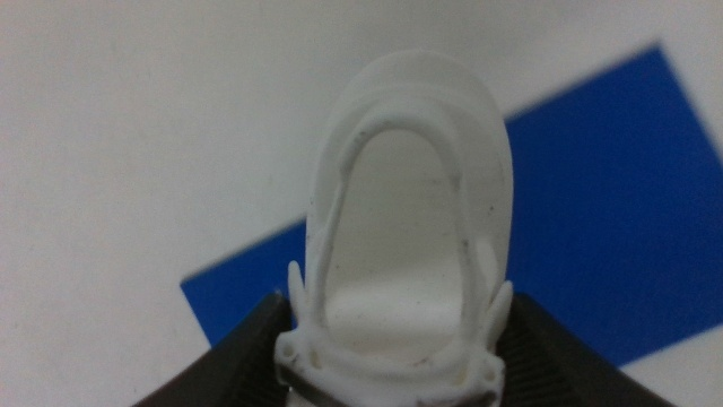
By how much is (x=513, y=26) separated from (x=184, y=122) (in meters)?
0.128

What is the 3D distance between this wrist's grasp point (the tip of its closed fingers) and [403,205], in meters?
0.039

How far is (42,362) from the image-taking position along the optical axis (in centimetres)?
21.0

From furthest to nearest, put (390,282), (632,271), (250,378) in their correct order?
1. (632,271)
2. (390,282)
3. (250,378)

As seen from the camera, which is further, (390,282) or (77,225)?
(77,225)

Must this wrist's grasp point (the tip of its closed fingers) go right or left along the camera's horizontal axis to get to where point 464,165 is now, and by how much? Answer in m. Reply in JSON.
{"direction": "right", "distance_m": 0.032}

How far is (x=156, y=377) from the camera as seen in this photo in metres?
0.202

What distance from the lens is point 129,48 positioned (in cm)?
20.3

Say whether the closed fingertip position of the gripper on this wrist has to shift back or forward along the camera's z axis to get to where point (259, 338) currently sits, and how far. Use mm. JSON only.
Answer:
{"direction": "back", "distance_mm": 24}

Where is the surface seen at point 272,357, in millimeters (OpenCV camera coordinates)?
(-16, 29, 99)

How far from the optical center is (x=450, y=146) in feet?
0.506

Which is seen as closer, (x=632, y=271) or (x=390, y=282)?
(x=390, y=282)

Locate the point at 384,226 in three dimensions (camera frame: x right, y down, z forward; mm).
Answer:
(8, 5, 135)

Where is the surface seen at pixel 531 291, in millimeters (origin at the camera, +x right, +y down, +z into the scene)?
(62, 30, 179)

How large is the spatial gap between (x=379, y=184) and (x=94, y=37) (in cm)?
14.1

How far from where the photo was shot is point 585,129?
6.98 inches

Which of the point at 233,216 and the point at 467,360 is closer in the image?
the point at 467,360

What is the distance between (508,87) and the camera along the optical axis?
18.3 centimetres

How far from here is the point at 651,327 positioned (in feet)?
0.570

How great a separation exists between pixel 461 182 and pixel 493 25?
71mm

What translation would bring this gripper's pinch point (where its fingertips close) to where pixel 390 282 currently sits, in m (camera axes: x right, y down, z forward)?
(0.001, -0.014, 0.001)

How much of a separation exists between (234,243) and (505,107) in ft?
0.370

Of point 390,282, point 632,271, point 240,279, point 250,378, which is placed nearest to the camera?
point 250,378

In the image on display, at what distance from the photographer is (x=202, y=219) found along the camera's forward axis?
199 mm

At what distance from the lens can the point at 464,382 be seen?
97 mm

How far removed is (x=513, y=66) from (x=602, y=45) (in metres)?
0.030

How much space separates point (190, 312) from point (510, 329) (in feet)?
0.447
